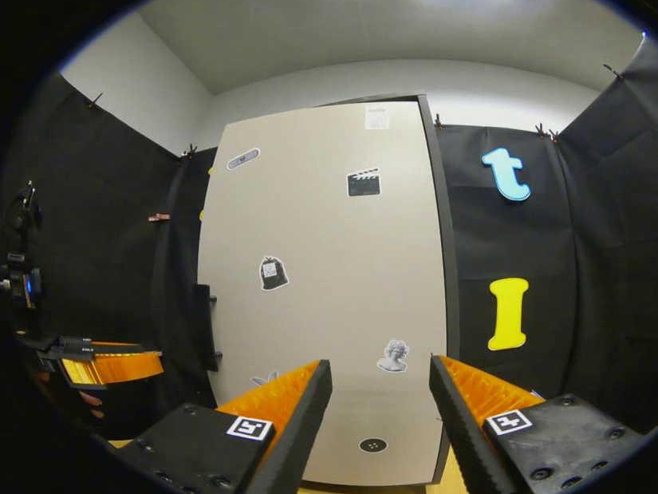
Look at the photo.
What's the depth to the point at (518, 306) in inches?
It's about 24.4 inches away.

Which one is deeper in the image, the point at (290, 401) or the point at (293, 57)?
Looks like the point at (293, 57).

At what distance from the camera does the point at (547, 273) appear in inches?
23.7 inches or so.

